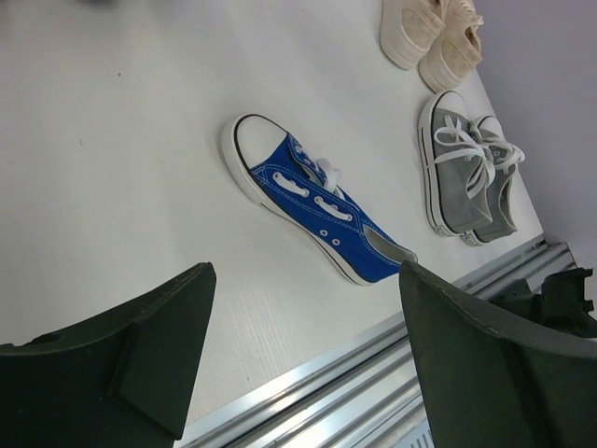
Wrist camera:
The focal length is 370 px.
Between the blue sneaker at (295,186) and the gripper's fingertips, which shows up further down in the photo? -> the gripper's fingertips
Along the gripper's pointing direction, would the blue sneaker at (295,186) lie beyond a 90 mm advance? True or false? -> true
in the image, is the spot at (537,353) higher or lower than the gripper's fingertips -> lower
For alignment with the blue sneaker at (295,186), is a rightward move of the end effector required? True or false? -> false
